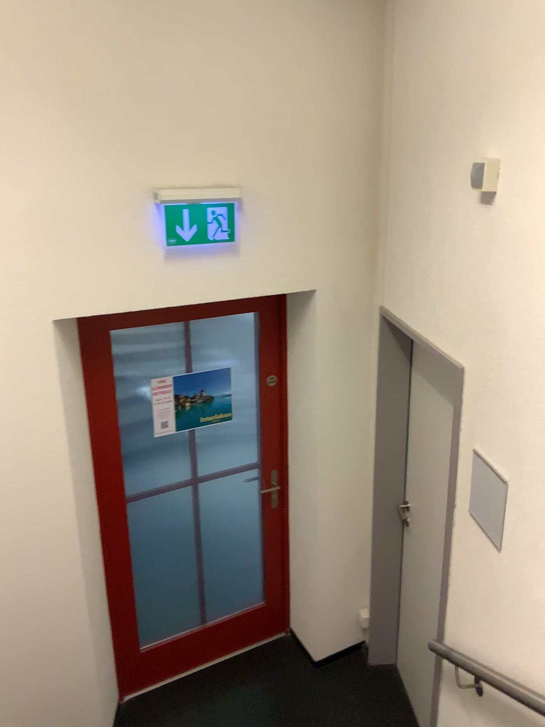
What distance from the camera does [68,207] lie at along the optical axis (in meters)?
2.15

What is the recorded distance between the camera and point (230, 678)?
10.7ft

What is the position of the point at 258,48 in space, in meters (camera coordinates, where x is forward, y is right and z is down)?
(2.35, -0.05, -1.20)

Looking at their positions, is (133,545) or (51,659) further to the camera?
(133,545)

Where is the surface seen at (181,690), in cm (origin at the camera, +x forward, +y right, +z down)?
(317, -47, 176)

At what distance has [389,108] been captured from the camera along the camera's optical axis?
2.56m

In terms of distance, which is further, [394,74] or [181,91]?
[394,74]

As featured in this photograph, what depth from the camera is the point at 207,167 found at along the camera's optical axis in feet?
7.78

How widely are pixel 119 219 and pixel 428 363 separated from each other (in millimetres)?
1389

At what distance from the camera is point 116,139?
2.17 m

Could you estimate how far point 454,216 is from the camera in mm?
1904

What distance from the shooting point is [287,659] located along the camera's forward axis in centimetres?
343

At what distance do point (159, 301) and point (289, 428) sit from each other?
41.2 inches

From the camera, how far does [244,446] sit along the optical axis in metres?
3.20

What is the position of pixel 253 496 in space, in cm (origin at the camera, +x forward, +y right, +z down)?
(329, -10, 77)

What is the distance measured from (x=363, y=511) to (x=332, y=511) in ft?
0.79

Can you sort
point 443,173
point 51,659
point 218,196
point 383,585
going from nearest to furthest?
point 443,173, point 218,196, point 51,659, point 383,585

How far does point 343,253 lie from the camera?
2766 mm

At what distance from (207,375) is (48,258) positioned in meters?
1.07

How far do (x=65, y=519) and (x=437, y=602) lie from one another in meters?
1.48

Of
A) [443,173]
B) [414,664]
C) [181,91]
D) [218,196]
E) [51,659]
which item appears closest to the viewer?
[443,173]

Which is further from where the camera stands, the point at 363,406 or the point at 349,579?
the point at 349,579

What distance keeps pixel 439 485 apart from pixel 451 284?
3.78 feet
